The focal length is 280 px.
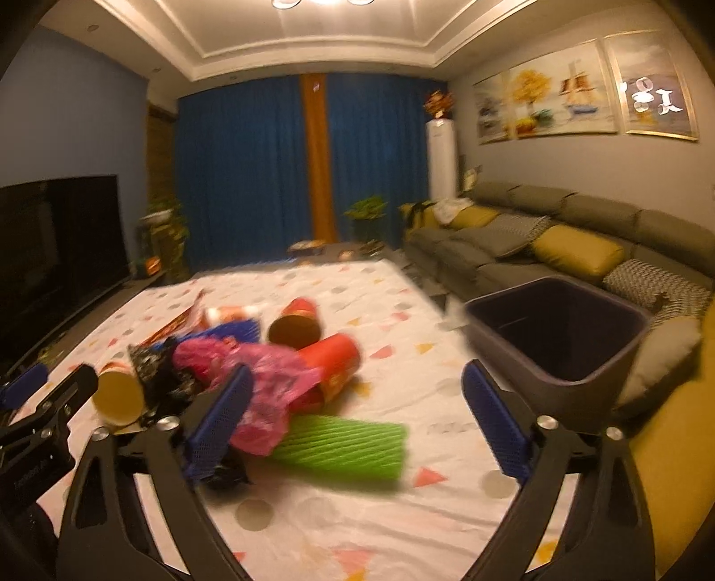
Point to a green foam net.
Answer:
(343, 446)

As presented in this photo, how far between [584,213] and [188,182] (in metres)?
4.036

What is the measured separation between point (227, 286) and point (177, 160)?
3.264 m

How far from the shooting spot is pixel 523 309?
15.77 inches

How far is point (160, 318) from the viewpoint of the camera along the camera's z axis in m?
0.499

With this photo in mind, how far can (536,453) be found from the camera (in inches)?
2.05

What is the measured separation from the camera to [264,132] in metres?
2.816

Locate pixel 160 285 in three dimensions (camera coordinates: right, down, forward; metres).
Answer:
(-1.646, -0.062, 1.907)

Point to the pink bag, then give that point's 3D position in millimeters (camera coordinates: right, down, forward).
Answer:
[267,384], at (-72, 74, 209)

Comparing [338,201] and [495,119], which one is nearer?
[495,119]

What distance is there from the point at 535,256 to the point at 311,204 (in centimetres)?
254.0

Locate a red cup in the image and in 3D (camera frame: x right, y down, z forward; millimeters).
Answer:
[331,366], at (-26, 76, 280)

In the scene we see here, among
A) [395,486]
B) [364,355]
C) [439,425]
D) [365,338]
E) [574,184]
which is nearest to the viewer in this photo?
[395,486]

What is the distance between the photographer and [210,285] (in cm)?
67.8

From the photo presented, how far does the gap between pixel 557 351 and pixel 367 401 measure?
345 mm

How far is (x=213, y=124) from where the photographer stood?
263.8cm

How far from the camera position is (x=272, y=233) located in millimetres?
3250

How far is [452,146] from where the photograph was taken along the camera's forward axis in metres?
2.914

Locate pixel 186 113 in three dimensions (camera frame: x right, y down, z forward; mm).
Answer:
(-2181, -2308, 2490)

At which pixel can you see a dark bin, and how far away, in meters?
(558, 330), 0.373 meters

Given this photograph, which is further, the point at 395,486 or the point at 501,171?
the point at 501,171
